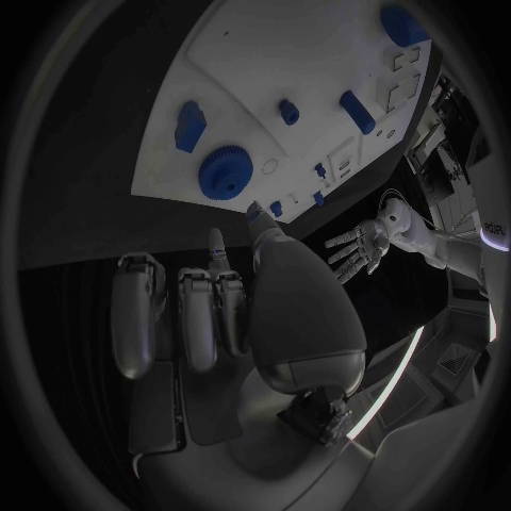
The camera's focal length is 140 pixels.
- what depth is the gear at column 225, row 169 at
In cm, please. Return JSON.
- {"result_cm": 13}
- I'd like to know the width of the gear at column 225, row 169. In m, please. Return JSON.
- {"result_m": 0.06}
